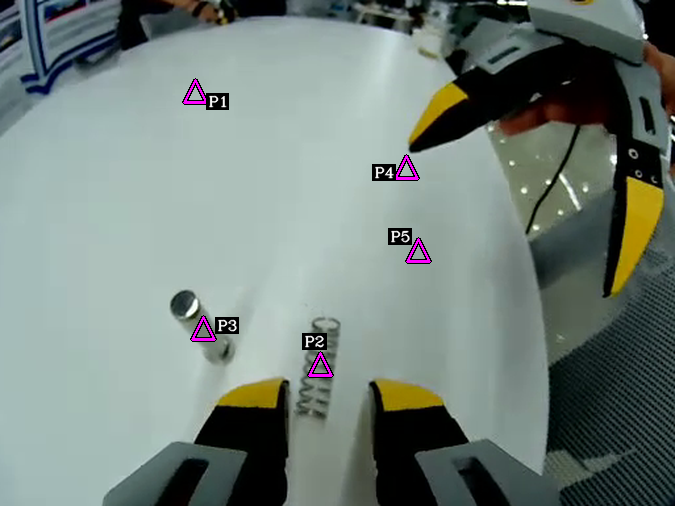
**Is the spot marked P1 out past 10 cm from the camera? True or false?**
True

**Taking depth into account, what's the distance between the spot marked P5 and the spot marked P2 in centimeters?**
10.8 cm

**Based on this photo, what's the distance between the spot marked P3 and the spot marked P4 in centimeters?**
23.0 cm

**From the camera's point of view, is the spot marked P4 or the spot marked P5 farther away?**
The spot marked P4

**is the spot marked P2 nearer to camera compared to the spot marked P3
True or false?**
False

